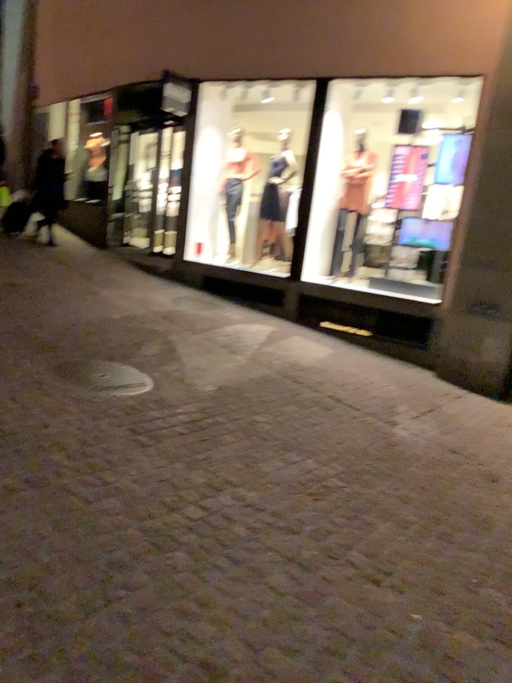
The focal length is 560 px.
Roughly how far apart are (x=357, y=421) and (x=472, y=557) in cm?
171

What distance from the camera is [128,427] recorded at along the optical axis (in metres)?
3.22

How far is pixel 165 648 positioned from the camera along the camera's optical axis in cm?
170

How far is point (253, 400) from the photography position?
4258 mm

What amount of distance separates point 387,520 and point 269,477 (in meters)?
0.64

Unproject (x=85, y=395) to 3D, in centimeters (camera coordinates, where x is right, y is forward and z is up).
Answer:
(-106, 351, -38)

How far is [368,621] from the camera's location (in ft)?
6.74

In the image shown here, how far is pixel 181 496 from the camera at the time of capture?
2.60 m

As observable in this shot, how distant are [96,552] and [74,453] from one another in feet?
2.56

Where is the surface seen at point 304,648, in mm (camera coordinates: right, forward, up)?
(160, 1847, -1029)

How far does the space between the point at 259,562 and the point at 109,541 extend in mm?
590

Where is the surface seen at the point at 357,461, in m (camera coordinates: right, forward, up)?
(0.65, 3.59, -0.81)

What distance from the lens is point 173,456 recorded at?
300cm

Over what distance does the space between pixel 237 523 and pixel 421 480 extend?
5.07ft

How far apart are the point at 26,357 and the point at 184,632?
8.64 ft

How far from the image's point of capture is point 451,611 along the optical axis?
226 centimetres

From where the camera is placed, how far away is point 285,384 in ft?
16.0

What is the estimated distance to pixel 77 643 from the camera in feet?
5.35
